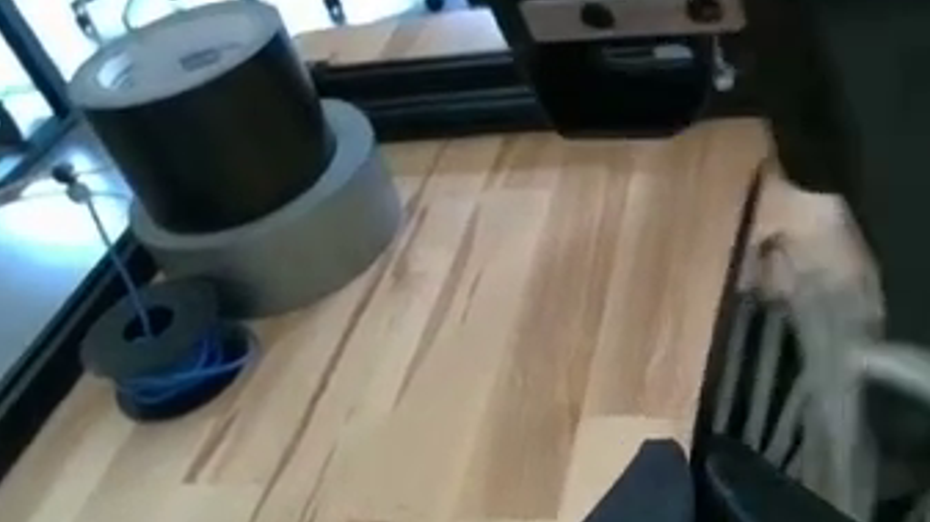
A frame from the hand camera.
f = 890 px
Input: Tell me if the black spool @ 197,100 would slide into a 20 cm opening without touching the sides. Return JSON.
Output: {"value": true}
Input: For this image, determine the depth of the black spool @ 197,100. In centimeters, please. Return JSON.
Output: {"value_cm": 40.6}
